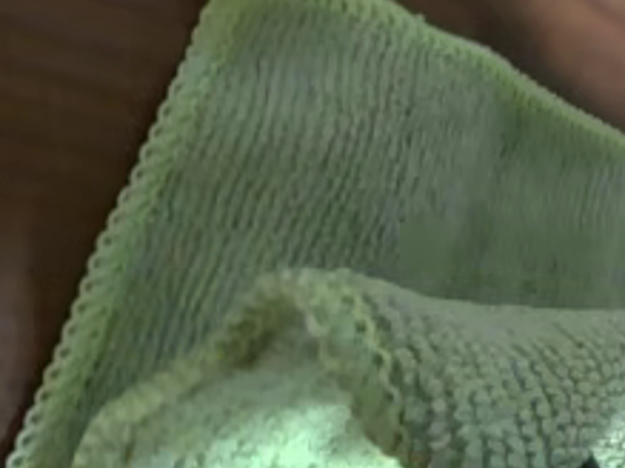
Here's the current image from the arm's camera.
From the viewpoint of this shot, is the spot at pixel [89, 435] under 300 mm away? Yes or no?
Yes
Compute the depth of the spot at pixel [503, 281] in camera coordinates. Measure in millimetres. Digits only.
168
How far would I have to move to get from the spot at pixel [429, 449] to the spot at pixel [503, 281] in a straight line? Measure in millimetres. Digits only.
93
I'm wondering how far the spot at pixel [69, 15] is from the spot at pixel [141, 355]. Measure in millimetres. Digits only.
47
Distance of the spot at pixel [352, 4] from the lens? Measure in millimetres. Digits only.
139
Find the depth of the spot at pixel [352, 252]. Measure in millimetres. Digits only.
148
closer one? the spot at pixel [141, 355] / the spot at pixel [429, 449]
spot at pixel [429, 449]
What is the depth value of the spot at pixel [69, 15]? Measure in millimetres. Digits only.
123
